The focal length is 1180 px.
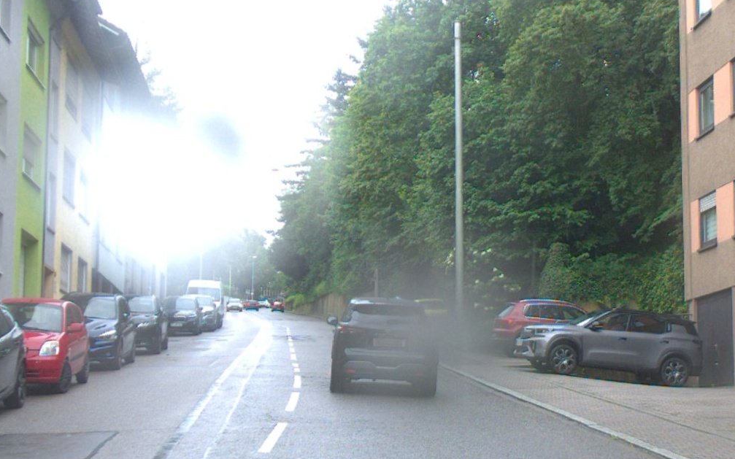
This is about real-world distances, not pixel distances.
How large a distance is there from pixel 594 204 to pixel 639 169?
903cm

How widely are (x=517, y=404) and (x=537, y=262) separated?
22.6m

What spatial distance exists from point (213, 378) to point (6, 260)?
28.8 feet

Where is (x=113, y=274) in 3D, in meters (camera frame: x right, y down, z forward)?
(-9.93, 1.71, 46.32)

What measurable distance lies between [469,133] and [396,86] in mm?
12424

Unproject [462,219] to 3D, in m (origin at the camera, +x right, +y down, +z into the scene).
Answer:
(3.18, -0.33, 39.50)

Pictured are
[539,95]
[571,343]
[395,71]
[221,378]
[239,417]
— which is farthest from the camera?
[395,71]

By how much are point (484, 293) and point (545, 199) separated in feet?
14.9

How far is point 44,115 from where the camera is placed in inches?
1305

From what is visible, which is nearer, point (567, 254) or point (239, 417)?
point (239, 417)

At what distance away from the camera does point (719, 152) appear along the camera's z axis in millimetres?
27885

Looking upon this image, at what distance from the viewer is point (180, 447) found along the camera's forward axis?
12.3m

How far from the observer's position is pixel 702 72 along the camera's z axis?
29.2 meters

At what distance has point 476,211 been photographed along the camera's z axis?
39.5 metres

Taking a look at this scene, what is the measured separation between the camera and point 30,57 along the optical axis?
106 feet

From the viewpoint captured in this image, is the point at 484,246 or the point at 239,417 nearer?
the point at 239,417

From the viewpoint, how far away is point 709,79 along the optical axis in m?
29.0

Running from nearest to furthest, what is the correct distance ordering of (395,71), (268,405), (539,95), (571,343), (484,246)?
(268,405) → (571,343) → (539,95) → (484,246) → (395,71)

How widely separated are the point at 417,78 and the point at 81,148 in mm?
18385

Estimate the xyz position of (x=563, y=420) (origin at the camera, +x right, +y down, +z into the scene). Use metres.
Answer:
(2.68, 2.49, 15.94)

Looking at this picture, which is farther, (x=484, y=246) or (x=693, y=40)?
(x=484, y=246)

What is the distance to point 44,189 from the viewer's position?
33.0 metres

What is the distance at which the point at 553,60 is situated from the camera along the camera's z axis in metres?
37.4
